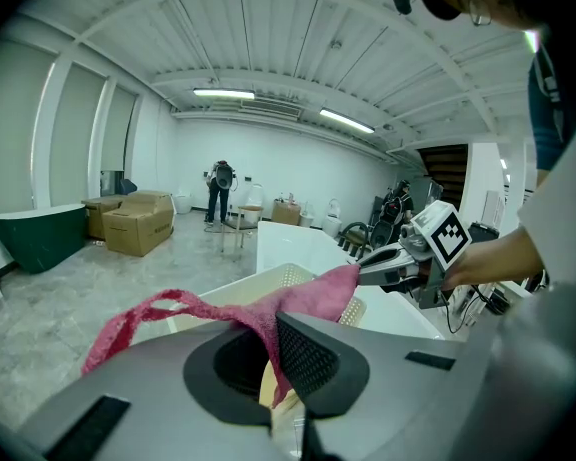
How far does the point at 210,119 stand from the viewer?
131.59 inches

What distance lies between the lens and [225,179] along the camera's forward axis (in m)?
2.793

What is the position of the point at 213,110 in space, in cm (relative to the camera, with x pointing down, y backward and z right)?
(-317.8, -307.8, -187.1)

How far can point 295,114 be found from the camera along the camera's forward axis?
3.055 m

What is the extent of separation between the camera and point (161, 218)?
5.459 ft

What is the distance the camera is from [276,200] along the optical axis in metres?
4.075

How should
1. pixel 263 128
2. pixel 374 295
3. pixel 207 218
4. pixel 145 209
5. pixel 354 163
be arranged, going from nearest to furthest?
pixel 374 295
pixel 145 209
pixel 207 218
pixel 263 128
pixel 354 163

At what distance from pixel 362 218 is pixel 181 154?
19.573ft

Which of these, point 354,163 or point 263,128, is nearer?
point 263,128

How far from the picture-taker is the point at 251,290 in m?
0.369

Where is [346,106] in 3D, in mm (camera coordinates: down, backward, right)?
(-2624, -2618, 1276)

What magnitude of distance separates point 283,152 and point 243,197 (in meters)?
1.697

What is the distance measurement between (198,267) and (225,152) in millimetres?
3484

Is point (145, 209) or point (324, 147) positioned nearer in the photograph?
point (145, 209)

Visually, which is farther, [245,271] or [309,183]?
[309,183]

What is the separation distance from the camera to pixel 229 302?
0.319 meters

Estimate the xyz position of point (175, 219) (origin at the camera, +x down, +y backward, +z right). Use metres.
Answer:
(-0.268, -2.836, -2.489)

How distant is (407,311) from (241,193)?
4269mm

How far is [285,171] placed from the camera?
13.476 feet

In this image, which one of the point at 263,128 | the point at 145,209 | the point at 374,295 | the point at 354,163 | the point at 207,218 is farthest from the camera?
the point at 354,163

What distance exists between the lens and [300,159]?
4.066 meters

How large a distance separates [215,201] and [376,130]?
13.614 feet

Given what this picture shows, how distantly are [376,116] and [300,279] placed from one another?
3862 millimetres
